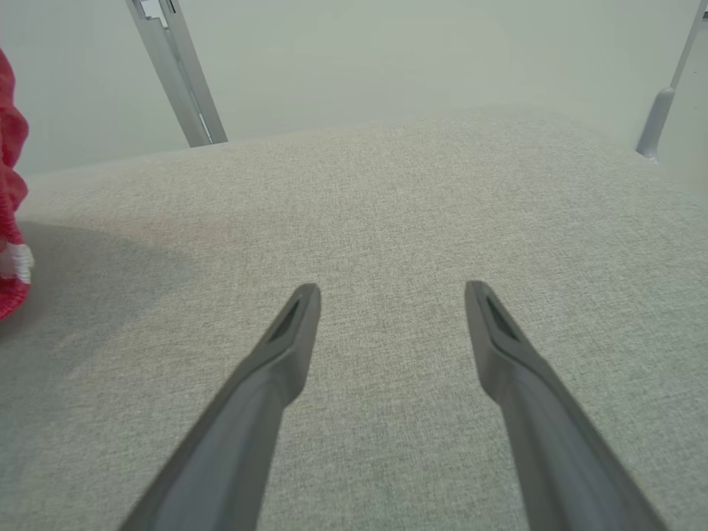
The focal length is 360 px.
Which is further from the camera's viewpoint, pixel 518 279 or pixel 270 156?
pixel 270 156

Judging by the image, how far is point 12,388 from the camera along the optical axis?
0.190 metres

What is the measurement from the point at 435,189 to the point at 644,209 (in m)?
0.147

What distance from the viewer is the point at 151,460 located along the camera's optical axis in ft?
0.519

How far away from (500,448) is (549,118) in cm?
36.4

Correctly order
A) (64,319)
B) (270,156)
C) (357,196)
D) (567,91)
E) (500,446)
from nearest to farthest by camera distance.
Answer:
1. (500,446)
2. (64,319)
3. (357,196)
4. (270,156)
5. (567,91)

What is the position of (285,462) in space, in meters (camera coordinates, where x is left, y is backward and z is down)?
(0.028, -0.151, 0.081)

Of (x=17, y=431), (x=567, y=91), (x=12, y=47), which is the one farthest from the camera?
(x=567, y=91)

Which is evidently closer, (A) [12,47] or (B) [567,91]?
(A) [12,47]

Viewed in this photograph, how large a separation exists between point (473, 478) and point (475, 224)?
0.514 feet

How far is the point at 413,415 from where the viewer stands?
6.22 inches

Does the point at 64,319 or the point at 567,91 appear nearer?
the point at 64,319

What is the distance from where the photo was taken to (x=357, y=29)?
0.624 meters

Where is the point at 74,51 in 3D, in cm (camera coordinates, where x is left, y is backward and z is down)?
(45.6, -60.2, -35.0)

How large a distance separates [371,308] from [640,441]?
13.2cm

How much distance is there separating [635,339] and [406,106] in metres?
0.646

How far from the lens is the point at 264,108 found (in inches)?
27.37

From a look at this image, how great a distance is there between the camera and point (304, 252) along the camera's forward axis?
0.778 ft

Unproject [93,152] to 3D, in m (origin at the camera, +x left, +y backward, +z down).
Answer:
(0.491, -0.708, -0.214)

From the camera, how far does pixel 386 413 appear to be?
0.160 metres

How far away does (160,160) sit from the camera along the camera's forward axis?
1.290 feet

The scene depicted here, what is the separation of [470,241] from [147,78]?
669mm

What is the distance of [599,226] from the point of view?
0.751 ft
